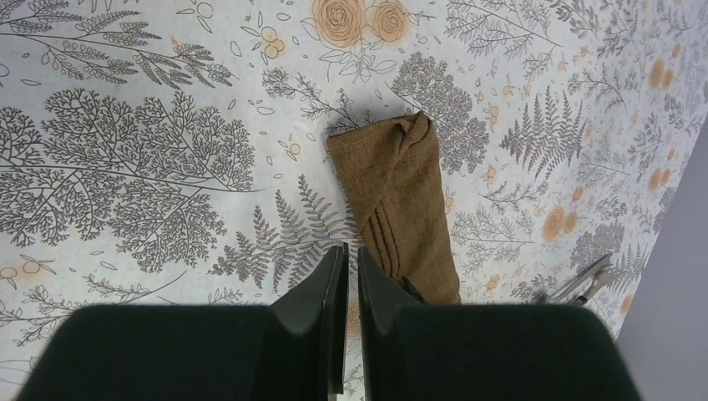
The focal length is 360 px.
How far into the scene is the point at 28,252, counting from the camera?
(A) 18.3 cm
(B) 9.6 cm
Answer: (A)
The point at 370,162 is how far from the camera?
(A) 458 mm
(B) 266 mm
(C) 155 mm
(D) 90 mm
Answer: (B)
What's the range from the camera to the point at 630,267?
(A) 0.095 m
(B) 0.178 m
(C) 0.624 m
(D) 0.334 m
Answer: (C)
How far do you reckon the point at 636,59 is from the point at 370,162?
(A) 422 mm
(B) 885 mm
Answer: (A)
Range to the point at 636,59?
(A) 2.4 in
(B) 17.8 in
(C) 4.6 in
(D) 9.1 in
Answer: (B)
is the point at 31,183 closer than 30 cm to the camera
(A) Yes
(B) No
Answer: (A)
